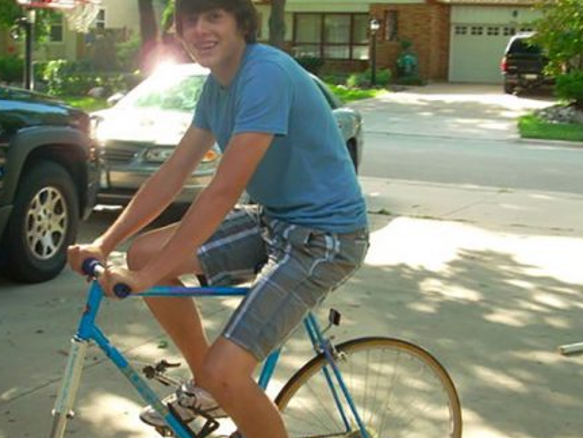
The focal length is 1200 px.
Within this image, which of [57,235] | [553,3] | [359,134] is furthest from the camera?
[553,3]

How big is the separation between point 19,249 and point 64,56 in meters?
45.8

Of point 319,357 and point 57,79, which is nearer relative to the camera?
point 319,357

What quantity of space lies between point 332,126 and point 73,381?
3.76ft

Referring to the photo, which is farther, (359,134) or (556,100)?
(556,100)

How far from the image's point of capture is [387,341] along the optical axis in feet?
13.6

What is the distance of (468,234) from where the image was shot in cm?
1092

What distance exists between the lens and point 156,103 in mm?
12033

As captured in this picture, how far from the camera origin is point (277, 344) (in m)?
3.73

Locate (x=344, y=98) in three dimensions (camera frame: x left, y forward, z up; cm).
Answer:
(-149, 3423, 342)

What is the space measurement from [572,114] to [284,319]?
23791 millimetres

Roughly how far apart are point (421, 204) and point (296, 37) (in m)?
36.1

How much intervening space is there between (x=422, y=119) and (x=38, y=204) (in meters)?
19.7

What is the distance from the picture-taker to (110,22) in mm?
54740

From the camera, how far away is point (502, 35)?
152 ft

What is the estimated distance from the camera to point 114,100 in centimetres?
1321

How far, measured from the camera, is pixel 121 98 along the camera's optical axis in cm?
1327

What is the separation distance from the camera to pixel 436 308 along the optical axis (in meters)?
7.84

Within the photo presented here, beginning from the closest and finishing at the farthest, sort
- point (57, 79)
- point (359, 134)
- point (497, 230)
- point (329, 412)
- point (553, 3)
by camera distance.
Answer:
point (329, 412)
point (497, 230)
point (359, 134)
point (553, 3)
point (57, 79)

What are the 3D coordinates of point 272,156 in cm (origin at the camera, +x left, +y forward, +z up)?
(6, 378, 20)

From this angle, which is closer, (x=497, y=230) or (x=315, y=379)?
(x=315, y=379)

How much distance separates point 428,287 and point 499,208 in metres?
4.34

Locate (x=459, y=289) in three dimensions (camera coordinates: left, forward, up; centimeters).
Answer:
(-117, 846, -50)
